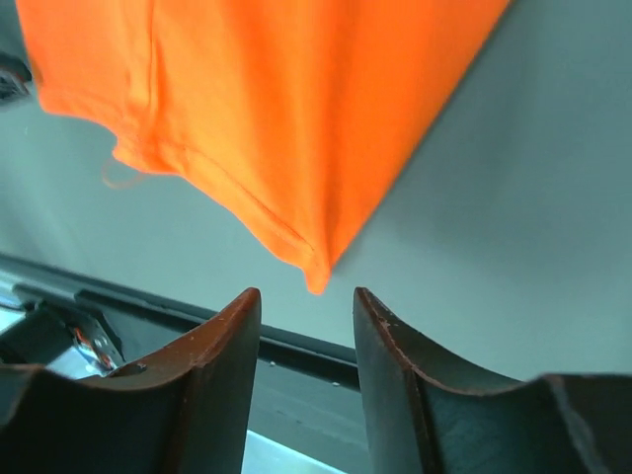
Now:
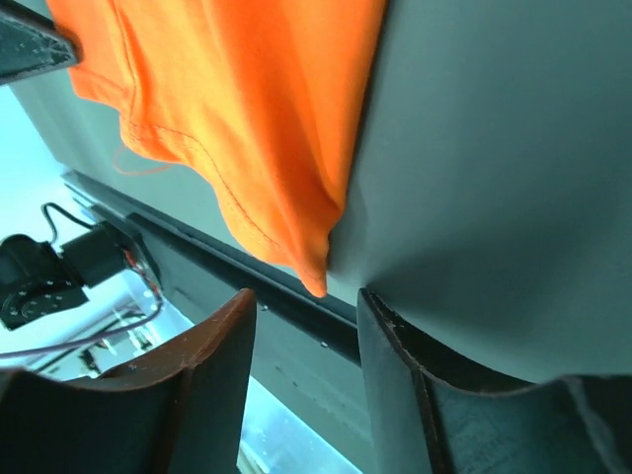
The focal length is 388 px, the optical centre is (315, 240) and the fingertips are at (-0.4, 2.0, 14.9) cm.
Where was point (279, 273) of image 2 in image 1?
[281, 331]
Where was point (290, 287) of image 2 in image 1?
[292, 343]
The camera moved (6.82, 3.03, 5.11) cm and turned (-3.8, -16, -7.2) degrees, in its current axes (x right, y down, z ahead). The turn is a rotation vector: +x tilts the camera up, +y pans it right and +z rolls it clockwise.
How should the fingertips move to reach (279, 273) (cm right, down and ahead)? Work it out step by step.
Match in image 1: (281, 331)
Lens distortion: small
Without the rotation = (281, 331) rotated by (3.8, 16, 7.2) degrees = (380, 307)
Disparity in x = 380 - 279 = 101 px
Pixels from centre = 380 - 315 = 65 px
Depth = (focal length * move right - pixels from centre * move ahead) / disparity = (388 * 6.82 - 65 * 5.11) / 101 = (2646.16 - 332.15) / 101 = 2314.01 / 101 = 22.9 cm
Right of the camera = (x - centre x) * depth / focal length = (279 - 315) * 22.9 / 388 = -2.1 cm
Down from the camera = (y - centre y) * depth / focal length = (273 - 240) * 22.9 / 388 = 1.9 cm
Offset = (right, down, depth) - fingertips = (-2.1, 1.9, 22.9) - (-0.4, 2.0, 14.9) = (-1.7, -0.1, 8.0) cm
Would closing now pinch that exact spot? no
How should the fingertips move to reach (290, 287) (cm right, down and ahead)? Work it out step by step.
Match in image 1: (292, 343)
Lens distortion: small
Without the rotation = (292, 343) rotated by (3.8, 16, 7.2) degrees = (390, 321)
Disparity in x = 390 - 290 = 100 px
Pixels from centre = 390 - 315 = 75 px
Depth = (focal length * move right - pixels from centre * move ahead) / disparity = (388 * 6.82 - 75 * 5.11) / 100 = (2646.16 - 383.25) / 100 = 2262.91 / 100 = 22.6 cm
Right of the camera = (x - centre x) * depth / focal length = (290 - 315) * 22.6 / 388 = -1.5 cm
Down from the camera = (y - centre y) * depth / focal length = (287 - 240) * 22.6 / 388 = 2.7 cm
Offset = (right, down, depth) - fingertips = (-1.5, 2.7, 22.6) - (-0.4, 2.0, 14.9) = (-1.1, 0.7, 7.7) cm
Would closing now pinch that exact spot? no
